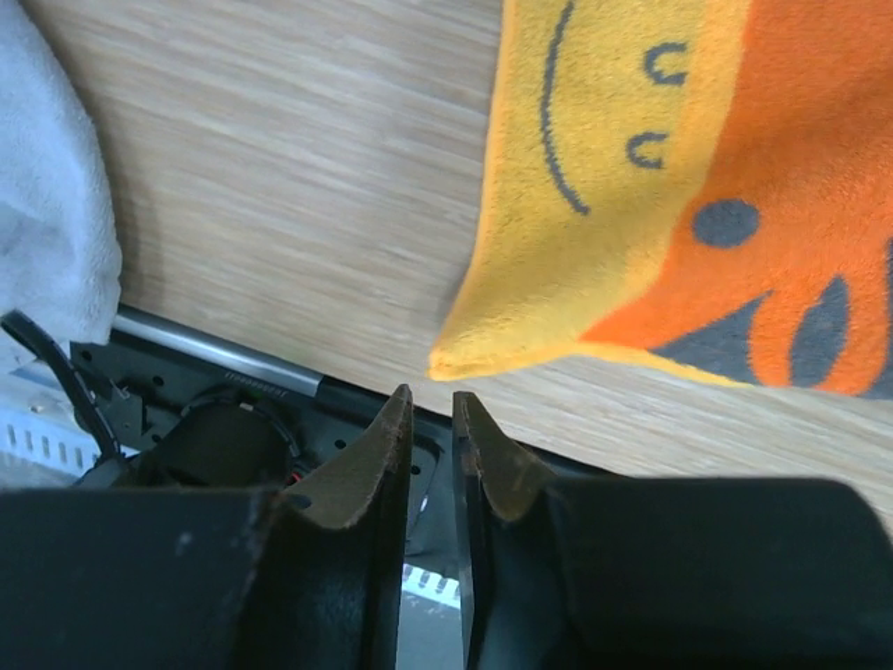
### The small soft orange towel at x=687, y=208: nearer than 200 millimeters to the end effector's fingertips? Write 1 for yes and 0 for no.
1

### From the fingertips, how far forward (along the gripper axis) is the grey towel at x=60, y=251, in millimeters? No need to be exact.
Approximately 101 millimeters.

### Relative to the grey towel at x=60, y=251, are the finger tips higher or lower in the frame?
In the frame, the finger tips appear lower than the grey towel at x=60, y=251.

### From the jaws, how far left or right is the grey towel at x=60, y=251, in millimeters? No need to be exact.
Maybe 166 millimeters to the left.

